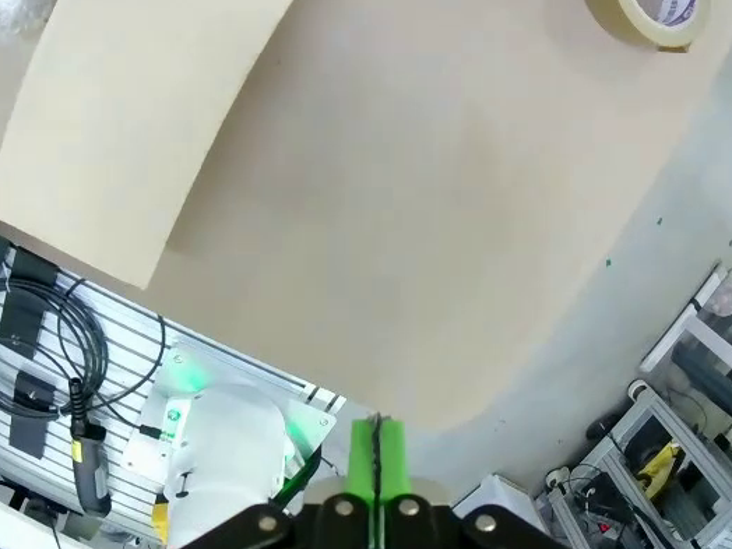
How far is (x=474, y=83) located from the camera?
0.370 meters

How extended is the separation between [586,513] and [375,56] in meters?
1.957

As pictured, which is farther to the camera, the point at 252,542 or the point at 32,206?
the point at 32,206

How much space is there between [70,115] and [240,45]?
10.7 cm

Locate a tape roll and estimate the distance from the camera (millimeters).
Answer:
(660, 0), 334 millimeters

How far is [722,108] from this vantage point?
4.254ft

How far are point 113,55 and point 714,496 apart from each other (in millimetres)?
2584

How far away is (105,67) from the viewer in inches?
9.26

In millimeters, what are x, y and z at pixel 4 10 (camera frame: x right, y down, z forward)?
(-286, -221, 286)

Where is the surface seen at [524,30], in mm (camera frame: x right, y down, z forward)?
(127, -198, 356)

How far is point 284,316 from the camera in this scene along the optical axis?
42.8cm

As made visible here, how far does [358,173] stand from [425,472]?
61.72 inches

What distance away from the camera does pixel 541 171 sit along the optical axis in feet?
1.328

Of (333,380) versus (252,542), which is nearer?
(252,542)

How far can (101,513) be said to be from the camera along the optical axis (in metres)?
0.640

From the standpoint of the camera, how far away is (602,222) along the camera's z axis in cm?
43.2

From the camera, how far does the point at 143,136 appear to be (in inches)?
10.05

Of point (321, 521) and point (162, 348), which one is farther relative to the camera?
point (162, 348)
